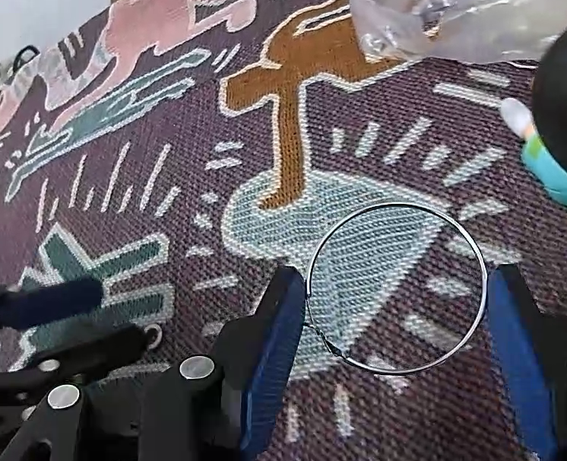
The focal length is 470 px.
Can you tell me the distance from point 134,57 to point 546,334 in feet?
1.446

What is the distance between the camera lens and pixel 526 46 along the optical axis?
160mm

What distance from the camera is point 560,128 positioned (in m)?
0.119

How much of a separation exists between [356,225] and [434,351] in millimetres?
68

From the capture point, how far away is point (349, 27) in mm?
293

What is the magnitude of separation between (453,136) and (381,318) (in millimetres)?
95

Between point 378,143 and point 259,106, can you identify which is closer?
point 378,143

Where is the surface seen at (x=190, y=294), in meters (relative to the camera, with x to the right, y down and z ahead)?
(-0.047, 0.032, 0.229)

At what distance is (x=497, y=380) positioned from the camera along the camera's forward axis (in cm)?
14.4

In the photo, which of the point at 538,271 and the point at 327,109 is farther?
the point at 327,109

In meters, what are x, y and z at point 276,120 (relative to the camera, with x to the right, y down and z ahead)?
(-0.005, -0.064, 0.272)

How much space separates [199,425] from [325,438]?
0.100 meters

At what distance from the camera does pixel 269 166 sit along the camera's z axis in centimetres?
25.3

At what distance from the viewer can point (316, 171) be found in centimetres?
23.4

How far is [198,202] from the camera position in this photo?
262mm

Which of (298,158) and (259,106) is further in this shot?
(259,106)

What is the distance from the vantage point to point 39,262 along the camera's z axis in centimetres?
30.7
